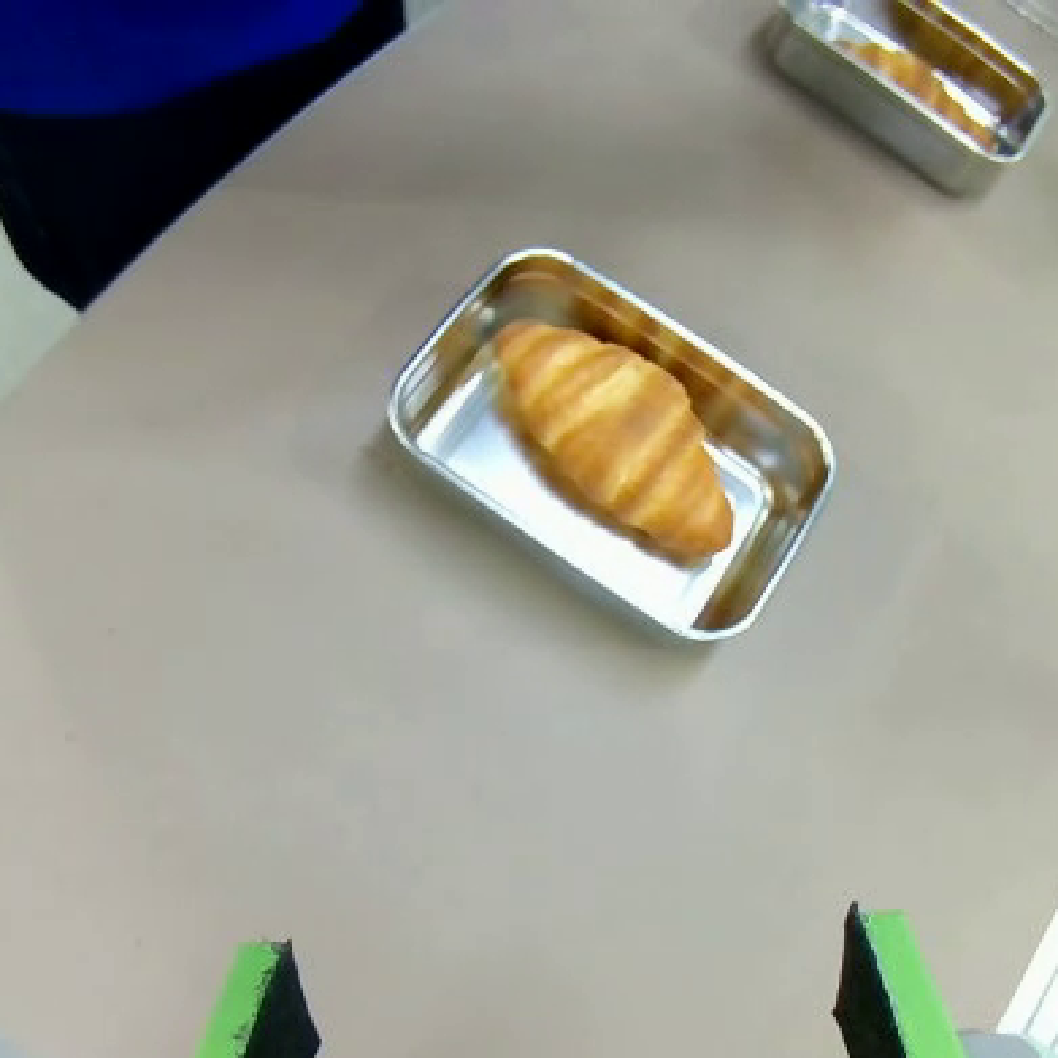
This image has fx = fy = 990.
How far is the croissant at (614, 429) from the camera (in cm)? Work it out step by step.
Real size ≈ 14.6 cm
Opposite edges: (511, 325), (727, 542)
Size in pixels = √((727 − 511)² + (542 − 325)²) = 306 px
Distance from the camera = focal length × real size ÷ size in pixels = 990 × 14.6 ÷ 306 = 47.2 cm
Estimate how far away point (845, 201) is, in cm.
54.3
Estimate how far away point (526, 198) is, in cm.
50.3
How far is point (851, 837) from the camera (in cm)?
46.2
